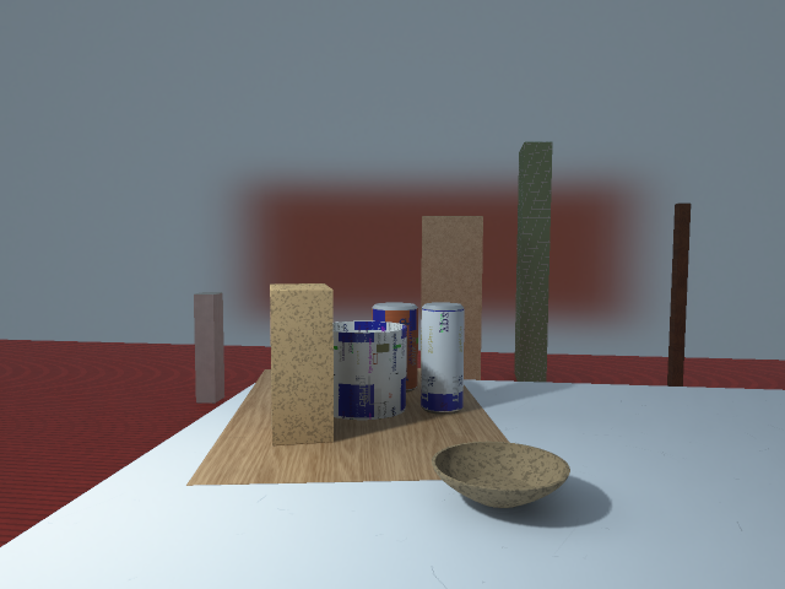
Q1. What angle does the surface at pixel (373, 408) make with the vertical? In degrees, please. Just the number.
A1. 1

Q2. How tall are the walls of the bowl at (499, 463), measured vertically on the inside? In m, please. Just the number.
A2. 0.022

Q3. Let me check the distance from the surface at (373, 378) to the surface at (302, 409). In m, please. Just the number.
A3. 0.116

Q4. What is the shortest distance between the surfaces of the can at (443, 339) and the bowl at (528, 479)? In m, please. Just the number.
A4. 0.189

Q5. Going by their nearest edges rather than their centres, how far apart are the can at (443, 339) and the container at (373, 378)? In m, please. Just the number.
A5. 0.019

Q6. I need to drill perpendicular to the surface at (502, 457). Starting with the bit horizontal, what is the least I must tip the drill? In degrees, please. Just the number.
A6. 47

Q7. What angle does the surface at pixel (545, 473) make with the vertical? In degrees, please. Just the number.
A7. 50

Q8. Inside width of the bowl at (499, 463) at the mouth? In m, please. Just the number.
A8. 0.107

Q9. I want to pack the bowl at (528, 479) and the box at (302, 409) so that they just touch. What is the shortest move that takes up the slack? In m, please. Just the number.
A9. 0.149

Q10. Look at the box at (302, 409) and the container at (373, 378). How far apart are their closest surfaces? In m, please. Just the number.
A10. 0.010

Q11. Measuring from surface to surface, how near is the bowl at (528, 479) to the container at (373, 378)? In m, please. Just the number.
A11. 0.193

